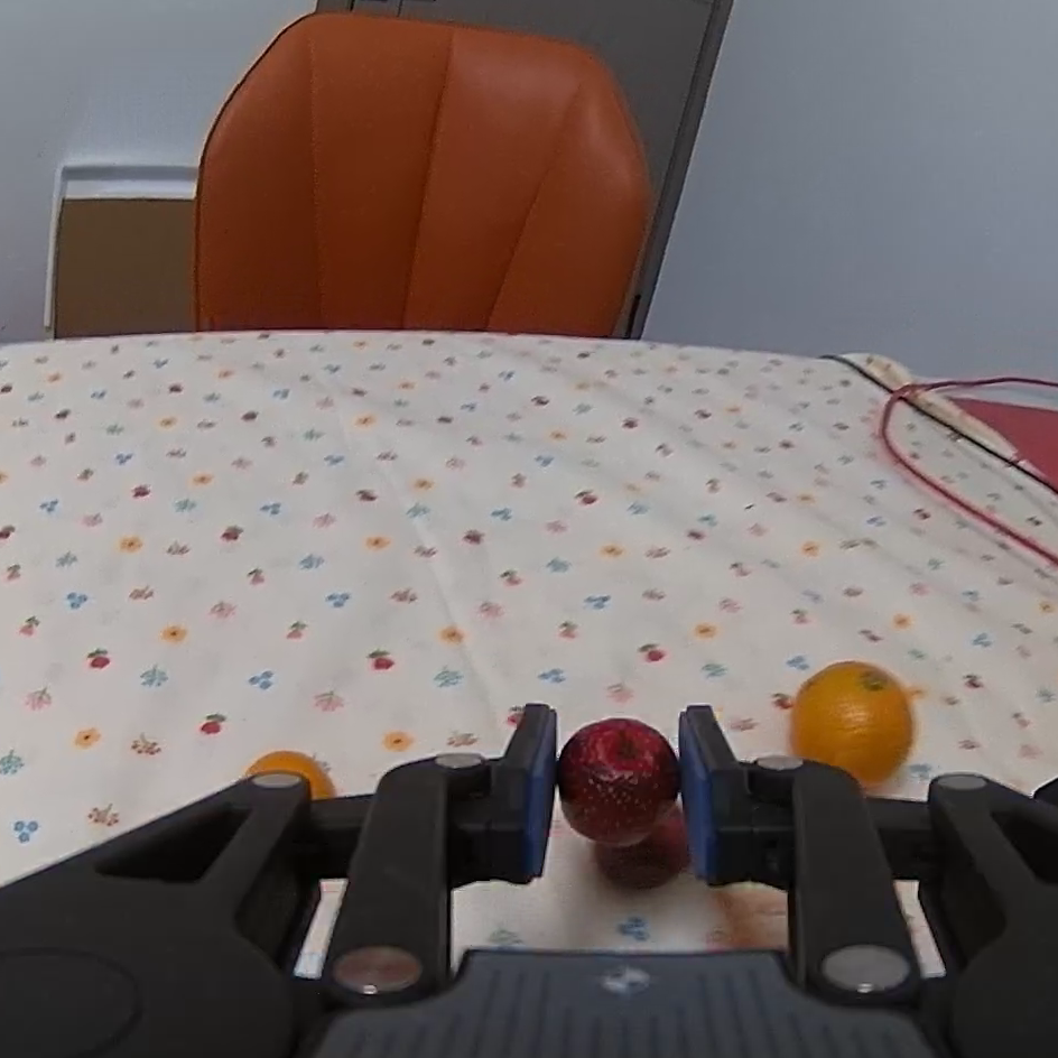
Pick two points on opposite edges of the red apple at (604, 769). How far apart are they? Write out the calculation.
Actual size: about 2.0 cm
Edge pixels: (570, 740), (660, 817)
Size in pixels = sqrt((660 - 570)^2 + (817 - 740)^2) = 118 px
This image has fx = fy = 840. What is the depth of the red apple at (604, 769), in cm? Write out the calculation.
Distance = focal length * actual size / size in pixels = 840 * 2.0 / 118 = 14.2 cm
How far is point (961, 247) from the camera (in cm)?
114.0
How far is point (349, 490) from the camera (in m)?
0.32
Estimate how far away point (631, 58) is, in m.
1.67
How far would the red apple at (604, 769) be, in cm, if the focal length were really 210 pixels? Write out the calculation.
Distance = focal length * actual size / size in pixels = 210 * 2.0 / 118 = 3.6 cm
